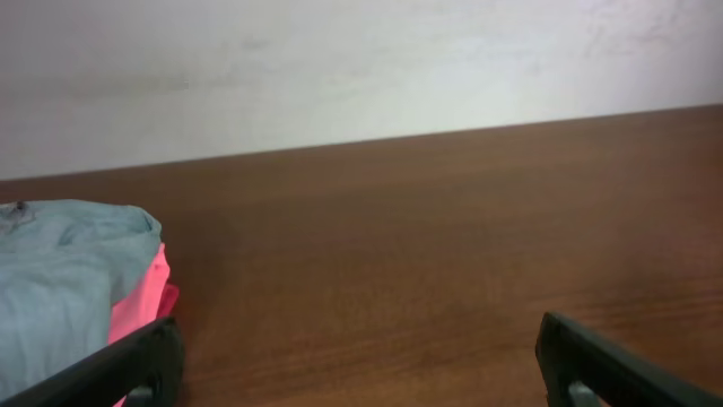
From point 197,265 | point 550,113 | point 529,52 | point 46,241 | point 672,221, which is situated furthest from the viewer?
point 550,113

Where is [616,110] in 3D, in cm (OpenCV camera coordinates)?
(47.7, -17.8, 68.6)

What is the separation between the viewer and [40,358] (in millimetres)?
220

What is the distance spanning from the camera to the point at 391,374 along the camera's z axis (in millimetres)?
282

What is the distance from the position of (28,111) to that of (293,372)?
1.828ft

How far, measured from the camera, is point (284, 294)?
354 millimetres

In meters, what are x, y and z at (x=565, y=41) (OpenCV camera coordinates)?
(0.333, -0.269, 0.598)

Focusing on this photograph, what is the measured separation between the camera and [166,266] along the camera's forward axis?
35.2cm

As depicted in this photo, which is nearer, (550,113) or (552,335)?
(552,335)

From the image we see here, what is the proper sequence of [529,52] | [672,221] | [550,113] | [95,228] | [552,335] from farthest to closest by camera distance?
[550,113]
[529,52]
[672,221]
[95,228]
[552,335]

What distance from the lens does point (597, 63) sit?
2.062ft

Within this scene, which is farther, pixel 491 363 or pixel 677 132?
pixel 677 132

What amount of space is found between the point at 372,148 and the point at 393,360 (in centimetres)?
38.2

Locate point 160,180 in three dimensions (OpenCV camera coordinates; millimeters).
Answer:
(-304, -37, 547)

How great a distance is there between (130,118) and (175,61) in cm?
11.6

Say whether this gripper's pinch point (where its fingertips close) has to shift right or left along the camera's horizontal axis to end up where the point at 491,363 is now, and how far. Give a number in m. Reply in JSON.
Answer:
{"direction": "right", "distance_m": 0.102}

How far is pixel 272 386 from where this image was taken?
278 millimetres

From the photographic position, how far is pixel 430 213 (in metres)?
0.45

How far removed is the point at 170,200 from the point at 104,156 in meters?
0.18

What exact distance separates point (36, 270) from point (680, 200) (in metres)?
0.66

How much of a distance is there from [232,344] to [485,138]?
504mm

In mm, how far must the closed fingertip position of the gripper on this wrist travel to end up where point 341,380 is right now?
211

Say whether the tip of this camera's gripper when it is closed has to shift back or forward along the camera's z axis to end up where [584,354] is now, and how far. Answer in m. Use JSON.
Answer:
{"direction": "back", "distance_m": 0.019}

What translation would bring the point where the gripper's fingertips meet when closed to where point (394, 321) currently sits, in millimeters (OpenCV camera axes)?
(29, 69, 228)

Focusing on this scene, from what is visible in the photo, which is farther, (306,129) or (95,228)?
(306,129)

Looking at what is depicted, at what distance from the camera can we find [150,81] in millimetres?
530

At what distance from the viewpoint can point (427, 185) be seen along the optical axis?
1.664 feet
